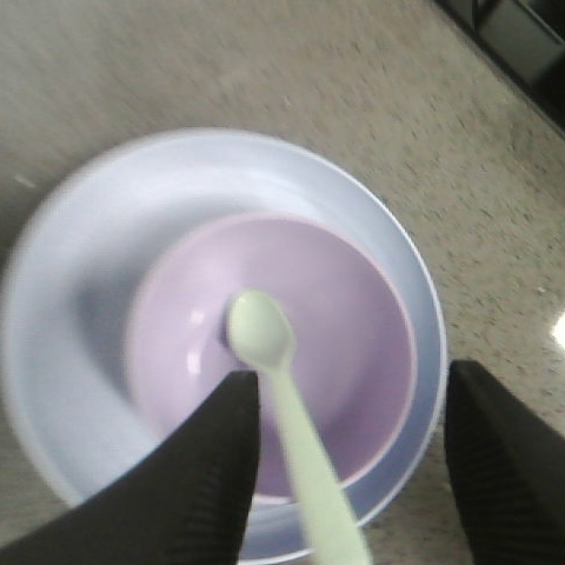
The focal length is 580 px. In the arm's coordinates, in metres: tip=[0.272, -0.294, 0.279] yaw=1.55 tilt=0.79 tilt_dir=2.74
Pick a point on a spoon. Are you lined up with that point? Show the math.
Spoon: at (274, 364)
Spot straight below the gripper: (205, 437)
Error right in the image ≈ 0.027 m
Error up in the image ≈ 0.035 m
Image right, in the arm's axes = (cos(yaw), sin(yaw)) = (cos(1.55), sin(1.55)) = (0.021, 1.000)
Image up, in the arm's axes = (-sin(yaw), cos(yaw)) = (-1.000, 0.021)
Move = error right × image right + error up × image up = 0.027 × (0.021, 1.000) + 0.035 × (-1.000, 0.021) = (-0.034, 0.028) m
New position = tip + move = (0.272, -0.294) + (-0.034, 0.028) = (0.238, -0.266) m
Distance to move = √((-0.034)² + 0.028²) = 0.044 m
Lined up (within 0.02 m)? 0.044 ≥ 0.02, so no
